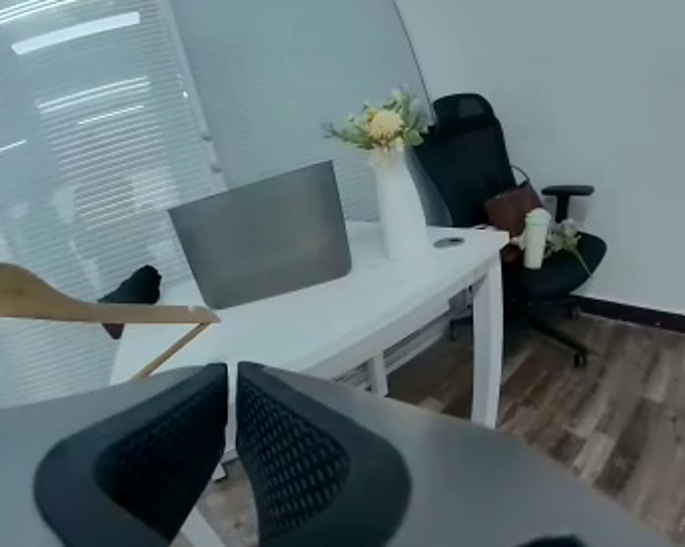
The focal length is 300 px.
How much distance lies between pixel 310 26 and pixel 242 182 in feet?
2.262

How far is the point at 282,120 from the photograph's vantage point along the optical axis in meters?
0.932

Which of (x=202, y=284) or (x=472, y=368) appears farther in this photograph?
(x=472, y=368)

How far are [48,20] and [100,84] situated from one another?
31.2 cm

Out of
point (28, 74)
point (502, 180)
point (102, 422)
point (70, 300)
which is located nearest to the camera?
point (102, 422)

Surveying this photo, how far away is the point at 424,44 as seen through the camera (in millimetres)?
1223

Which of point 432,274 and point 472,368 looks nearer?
point 432,274

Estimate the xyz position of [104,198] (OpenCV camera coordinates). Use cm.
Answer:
(-67.1, -19.5, 66.1)

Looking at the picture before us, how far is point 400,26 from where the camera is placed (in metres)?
1.181

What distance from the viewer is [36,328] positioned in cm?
61.4

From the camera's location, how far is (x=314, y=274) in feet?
2.051

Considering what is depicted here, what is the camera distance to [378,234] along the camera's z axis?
2.778ft

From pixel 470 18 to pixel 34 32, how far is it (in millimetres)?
1752

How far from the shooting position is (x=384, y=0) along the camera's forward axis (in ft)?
3.648

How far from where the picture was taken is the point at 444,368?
4.597 ft

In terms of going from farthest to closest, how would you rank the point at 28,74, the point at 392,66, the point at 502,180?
the point at 502,180, the point at 392,66, the point at 28,74

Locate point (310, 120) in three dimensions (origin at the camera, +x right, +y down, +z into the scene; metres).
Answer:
(-0.090, -0.540, 0.993)

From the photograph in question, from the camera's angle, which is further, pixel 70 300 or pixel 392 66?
pixel 392 66

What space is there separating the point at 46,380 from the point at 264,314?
82.5 cm

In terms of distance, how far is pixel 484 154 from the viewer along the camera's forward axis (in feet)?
4.290

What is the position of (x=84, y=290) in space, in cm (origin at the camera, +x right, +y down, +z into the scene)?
(-73.8, 8.9, 68.2)

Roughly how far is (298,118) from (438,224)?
0.807m

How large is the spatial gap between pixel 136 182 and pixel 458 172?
1.245 m
